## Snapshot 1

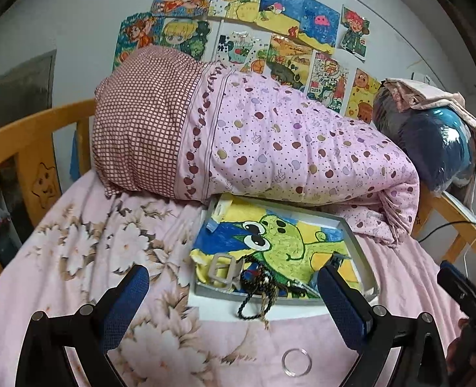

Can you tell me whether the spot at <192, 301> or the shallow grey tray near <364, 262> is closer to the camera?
spot at <192, 301>
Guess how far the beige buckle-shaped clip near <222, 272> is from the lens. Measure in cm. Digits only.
29.1
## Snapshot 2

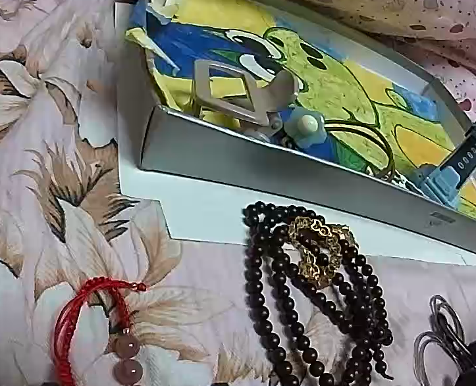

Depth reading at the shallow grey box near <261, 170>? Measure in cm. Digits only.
19.4
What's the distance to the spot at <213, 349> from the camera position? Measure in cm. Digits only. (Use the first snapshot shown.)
19.7
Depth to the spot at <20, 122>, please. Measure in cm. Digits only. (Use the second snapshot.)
15.7
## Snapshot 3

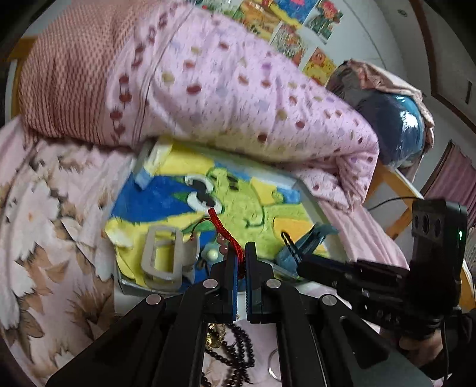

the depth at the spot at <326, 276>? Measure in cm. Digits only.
13.9
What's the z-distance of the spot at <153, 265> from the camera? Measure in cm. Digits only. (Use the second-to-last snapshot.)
14.7
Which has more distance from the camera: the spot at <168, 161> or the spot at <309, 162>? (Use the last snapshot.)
spot at <309, 162>
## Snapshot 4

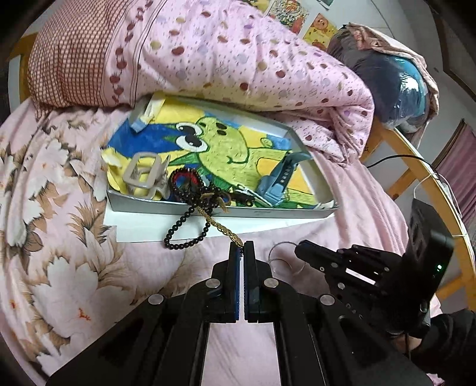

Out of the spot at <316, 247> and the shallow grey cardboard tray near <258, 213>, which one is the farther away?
shallow grey cardboard tray near <258, 213>
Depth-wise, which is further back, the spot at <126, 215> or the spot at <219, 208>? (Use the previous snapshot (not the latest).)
spot at <219, 208>
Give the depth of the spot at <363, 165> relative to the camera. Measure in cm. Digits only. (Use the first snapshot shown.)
39.2
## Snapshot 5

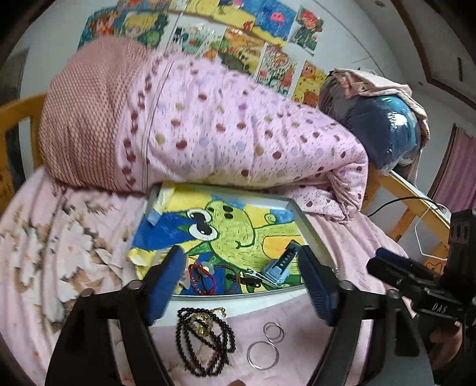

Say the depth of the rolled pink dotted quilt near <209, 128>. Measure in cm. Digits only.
31.3
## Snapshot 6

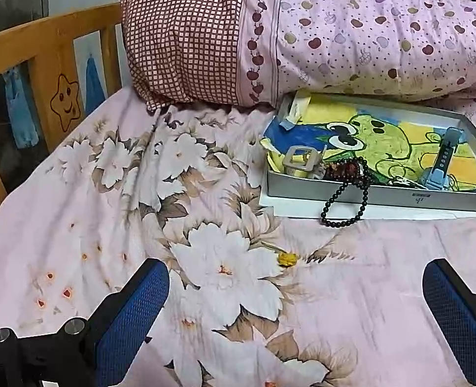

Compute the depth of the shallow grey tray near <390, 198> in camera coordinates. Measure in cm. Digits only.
32.0
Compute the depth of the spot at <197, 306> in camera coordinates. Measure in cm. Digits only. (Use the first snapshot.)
25.3
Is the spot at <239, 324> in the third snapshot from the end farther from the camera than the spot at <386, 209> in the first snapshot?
no
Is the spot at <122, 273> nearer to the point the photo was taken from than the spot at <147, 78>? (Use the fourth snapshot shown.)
yes
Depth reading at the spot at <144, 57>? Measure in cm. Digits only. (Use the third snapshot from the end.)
18.8
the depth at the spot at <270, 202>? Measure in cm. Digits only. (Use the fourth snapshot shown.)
26.2
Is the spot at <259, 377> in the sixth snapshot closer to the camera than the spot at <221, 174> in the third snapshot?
yes
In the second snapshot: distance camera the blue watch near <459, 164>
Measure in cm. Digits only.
25.5
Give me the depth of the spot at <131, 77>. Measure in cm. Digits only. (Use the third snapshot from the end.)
20.7
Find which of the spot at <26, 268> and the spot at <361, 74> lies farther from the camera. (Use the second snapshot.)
spot at <361, 74>
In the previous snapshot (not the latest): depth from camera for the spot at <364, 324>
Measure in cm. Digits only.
22.6
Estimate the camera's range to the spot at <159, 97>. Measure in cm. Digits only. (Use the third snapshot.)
19.3
